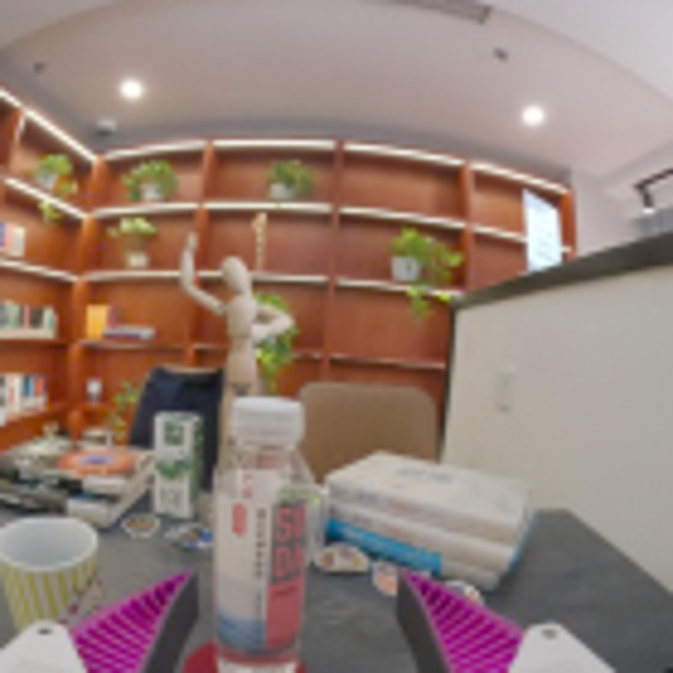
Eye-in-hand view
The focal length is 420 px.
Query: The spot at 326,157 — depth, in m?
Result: 2.587 m
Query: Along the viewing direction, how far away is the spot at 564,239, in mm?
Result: 2718 mm
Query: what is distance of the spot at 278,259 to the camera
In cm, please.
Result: 255.9 cm
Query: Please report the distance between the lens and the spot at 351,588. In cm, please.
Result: 35.9 cm
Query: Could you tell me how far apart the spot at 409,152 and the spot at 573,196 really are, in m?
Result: 1.255 m
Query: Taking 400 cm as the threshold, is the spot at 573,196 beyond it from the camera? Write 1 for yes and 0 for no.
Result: 0
